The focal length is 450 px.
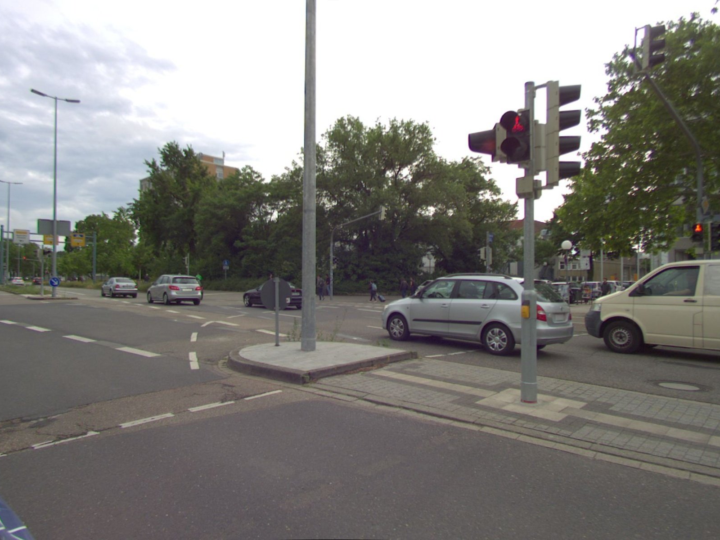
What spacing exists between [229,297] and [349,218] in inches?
469

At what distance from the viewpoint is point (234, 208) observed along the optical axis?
42.8 m

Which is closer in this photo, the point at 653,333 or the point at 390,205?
the point at 653,333

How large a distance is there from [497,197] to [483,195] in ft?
15.5

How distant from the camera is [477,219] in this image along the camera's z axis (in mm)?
53573

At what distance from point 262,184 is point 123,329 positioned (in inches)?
1257

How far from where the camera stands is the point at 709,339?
28.1ft

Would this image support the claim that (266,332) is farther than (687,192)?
No

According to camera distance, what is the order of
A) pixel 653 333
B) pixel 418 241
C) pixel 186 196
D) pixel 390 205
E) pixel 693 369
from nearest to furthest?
1. pixel 693 369
2. pixel 653 333
3. pixel 390 205
4. pixel 418 241
5. pixel 186 196

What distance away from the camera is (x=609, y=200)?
21.0m

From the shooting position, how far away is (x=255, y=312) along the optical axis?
2021 cm

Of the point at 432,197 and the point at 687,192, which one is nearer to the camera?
the point at 687,192

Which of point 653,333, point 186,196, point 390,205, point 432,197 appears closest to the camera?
point 653,333

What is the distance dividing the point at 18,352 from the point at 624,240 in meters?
20.3

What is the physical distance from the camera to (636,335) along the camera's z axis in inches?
373

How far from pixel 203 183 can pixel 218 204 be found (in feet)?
57.8

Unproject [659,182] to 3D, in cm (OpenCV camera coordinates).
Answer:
(1334, -379, 2081)

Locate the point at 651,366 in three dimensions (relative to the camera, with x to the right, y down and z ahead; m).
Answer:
(5.24, 1.70, 8.40)

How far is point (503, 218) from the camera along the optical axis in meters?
58.6

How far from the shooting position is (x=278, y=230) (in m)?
42.7

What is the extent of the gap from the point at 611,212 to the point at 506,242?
133 feet

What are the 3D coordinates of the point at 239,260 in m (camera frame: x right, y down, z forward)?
(-13.41, -1.02, 49.14)

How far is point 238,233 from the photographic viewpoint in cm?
4859
